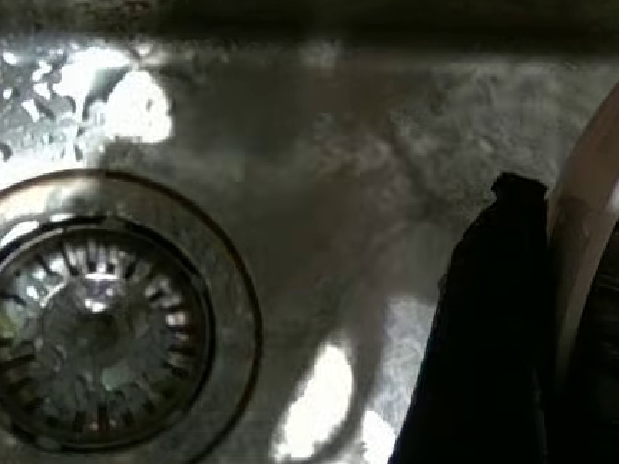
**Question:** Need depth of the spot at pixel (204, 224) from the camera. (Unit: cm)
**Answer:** It's 34.3 cm away.

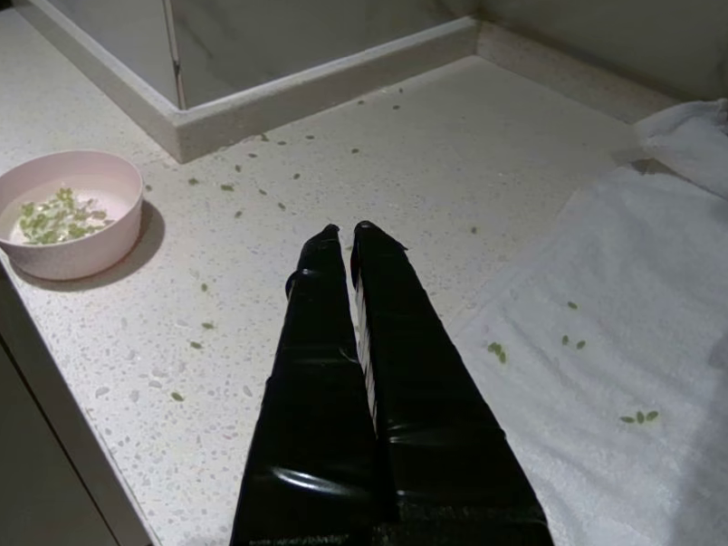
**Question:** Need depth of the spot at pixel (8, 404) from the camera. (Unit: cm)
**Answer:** It's 59.0 cm away.

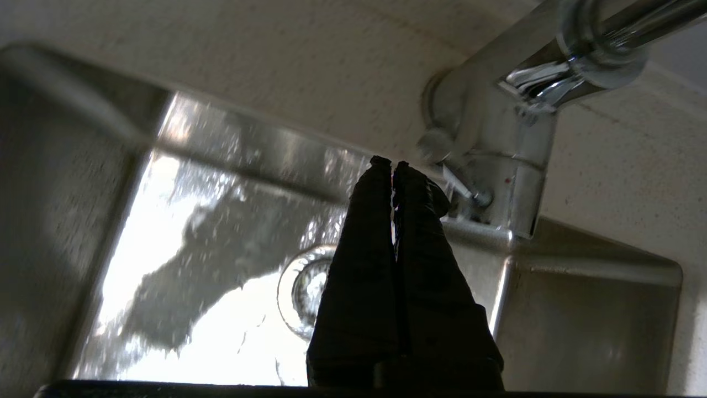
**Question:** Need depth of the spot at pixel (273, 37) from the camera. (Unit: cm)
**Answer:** It's 21.1 cm away.

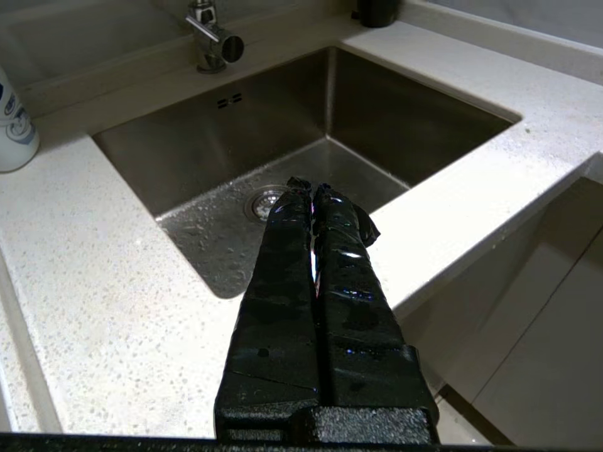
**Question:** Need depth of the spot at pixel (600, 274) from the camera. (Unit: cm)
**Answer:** It's 60.3 cm away.

